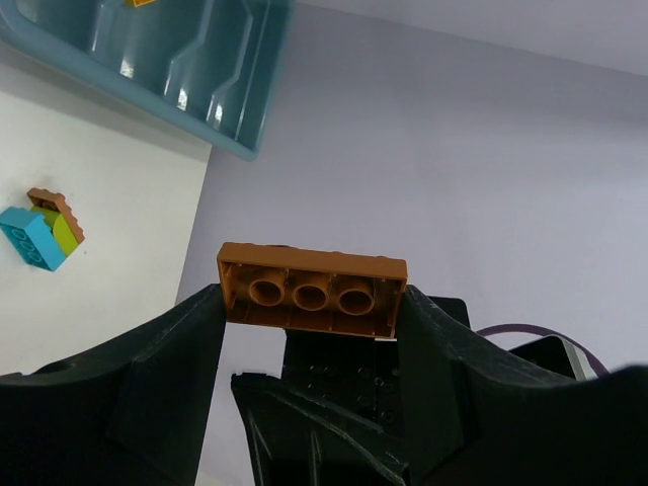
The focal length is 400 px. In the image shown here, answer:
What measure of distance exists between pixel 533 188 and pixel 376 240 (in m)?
0.30

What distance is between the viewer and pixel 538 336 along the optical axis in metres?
0.72

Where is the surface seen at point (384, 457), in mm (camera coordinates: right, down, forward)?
(26, 82, 156)

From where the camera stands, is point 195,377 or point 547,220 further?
point 547,220

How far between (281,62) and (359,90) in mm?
153

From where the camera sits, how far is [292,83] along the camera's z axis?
75.4cm

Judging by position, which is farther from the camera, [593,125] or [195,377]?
[593,125]

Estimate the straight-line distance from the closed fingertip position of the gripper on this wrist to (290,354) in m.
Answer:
0.07

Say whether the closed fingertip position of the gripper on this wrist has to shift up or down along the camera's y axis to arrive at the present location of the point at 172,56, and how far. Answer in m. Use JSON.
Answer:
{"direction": "up", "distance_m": 0.238}

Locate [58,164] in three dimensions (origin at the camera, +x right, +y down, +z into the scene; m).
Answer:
(-0.265, -0.086, 0.397)

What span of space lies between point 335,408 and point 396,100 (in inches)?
27.16

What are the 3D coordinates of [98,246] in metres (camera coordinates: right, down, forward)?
(-0.277, -0.003, 0.492)

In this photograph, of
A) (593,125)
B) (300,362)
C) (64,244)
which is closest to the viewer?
(300,362)

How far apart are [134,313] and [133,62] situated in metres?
0.36

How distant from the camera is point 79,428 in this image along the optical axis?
61 mm

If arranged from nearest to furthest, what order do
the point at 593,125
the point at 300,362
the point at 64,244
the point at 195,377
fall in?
the point at 195,377, the point at 300,362, the point at 64,244, the point at 593,125

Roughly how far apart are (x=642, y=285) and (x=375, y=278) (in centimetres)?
78.6

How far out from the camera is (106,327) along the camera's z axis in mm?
553

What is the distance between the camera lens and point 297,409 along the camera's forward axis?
14.3 centimetres

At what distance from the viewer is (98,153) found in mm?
449

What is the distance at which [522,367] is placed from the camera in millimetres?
75

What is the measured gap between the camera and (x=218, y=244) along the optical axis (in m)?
0.79

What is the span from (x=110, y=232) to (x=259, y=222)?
1.019ft

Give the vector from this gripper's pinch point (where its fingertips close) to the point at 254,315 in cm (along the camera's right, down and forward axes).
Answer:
(-1.9, 0.8, -0.3)

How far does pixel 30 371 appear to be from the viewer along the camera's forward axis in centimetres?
43.3

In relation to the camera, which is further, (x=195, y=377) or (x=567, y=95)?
(x=567, y=95)

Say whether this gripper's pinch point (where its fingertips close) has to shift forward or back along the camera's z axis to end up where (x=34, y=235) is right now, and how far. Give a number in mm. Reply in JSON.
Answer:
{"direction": "forward", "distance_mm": 206}
